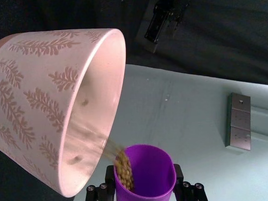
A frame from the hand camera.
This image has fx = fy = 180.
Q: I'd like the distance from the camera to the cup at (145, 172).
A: about 166 mm
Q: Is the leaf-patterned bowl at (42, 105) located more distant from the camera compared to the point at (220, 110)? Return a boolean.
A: false
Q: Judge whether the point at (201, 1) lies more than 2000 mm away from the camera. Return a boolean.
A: false
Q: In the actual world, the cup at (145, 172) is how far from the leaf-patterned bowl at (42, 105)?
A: about 112 mm
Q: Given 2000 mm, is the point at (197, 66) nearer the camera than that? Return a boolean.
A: true
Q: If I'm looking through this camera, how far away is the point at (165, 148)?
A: about 786 mm
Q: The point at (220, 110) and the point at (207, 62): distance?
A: about 240 mm
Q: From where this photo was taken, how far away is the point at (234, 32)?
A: about 777 mm
